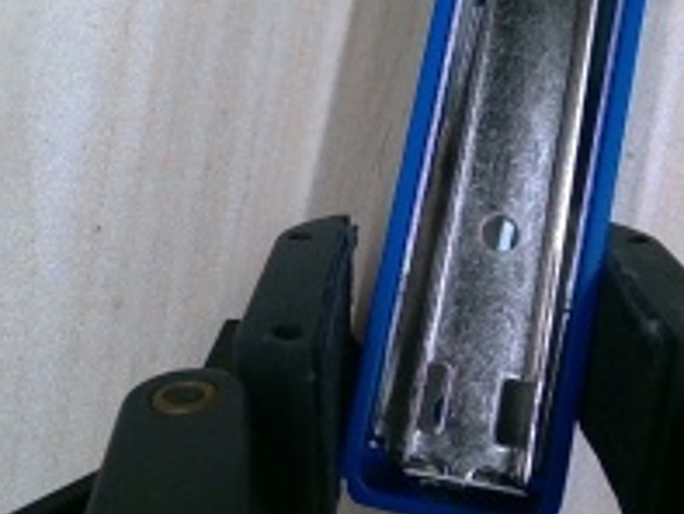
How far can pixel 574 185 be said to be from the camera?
83 mm

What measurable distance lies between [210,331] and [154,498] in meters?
0.061

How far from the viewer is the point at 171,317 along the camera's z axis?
120mm

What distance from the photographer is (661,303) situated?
7.4 centimetres

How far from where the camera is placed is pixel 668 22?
12.4 cm

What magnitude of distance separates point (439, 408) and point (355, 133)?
55mm

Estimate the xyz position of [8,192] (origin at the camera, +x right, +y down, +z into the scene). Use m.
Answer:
(-0.052, -0.010, 0.123)

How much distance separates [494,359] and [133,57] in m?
0.079

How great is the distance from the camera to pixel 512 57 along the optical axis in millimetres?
85

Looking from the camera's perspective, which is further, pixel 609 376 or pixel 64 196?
pixel 64 196

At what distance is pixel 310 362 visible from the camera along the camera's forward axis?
7.4 cm

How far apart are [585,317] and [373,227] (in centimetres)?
4.6

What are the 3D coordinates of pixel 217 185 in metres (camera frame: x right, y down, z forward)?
(-0.019, -0.011, 0.122)

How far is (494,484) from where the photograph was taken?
8.0 centimetres

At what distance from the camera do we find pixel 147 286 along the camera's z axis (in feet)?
0.396

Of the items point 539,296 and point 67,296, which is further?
point 67,296

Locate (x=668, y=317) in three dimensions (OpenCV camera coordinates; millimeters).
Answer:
(32, 6, 72)

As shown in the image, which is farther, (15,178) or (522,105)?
(15,178)

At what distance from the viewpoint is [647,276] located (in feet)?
0.264

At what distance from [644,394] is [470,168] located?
1.21 inches
